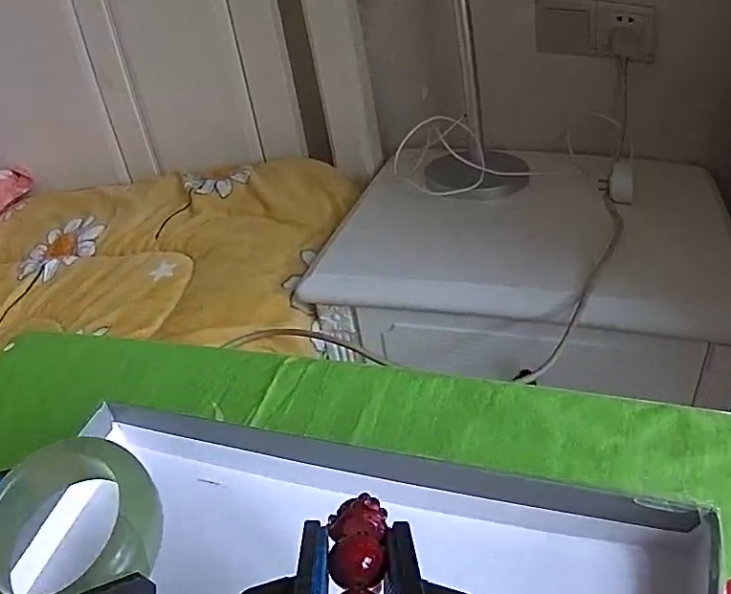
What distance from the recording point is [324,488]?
0.830ft

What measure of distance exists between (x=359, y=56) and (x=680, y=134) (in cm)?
50.3

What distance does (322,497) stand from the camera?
250 millimetres

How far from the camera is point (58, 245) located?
94.8cm

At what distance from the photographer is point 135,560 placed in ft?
0.52

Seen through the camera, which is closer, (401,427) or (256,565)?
(256,565)

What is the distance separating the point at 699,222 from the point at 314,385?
60.6 centimetres

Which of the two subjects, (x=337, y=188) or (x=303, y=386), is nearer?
(x=303, y=386)

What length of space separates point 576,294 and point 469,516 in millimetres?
409

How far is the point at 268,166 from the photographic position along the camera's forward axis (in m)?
0.94

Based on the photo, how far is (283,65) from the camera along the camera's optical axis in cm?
90.8

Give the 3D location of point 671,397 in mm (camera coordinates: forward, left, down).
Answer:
(593, -344, 100)

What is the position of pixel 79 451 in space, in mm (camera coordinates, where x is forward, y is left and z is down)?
(193, 105, 54)

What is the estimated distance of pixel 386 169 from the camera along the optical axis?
35.49 inches

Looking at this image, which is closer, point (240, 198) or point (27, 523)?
point (27, 523)

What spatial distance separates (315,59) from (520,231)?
42.4 cm

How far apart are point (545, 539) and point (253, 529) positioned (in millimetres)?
127

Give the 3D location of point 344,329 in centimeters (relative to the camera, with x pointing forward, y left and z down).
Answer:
(70.4, 2.4, 3.9)

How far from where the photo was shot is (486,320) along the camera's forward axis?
24.36 inches

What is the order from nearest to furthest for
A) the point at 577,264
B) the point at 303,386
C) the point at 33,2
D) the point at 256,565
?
the point at 256,565
the point at 303,386
the point at 577,264
the point at 33,2

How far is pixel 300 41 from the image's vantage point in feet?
2.91

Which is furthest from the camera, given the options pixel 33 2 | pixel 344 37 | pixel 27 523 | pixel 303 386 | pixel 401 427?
pixel 33 2

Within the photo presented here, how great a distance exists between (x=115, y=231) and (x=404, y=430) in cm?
79.0
